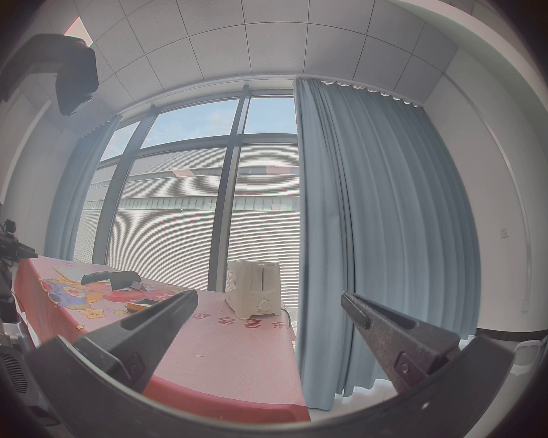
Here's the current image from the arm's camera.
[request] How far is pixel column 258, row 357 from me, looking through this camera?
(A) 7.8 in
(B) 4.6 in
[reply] A
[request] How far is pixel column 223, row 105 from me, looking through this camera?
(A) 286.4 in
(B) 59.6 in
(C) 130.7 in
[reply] B
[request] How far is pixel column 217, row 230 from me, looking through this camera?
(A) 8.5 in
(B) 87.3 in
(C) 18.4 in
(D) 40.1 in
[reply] D
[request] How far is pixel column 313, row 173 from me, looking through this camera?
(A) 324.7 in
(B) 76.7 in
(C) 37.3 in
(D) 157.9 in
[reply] C
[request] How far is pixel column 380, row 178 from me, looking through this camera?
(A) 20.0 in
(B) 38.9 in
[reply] B
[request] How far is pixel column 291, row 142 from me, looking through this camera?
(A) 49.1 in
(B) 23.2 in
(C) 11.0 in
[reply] A
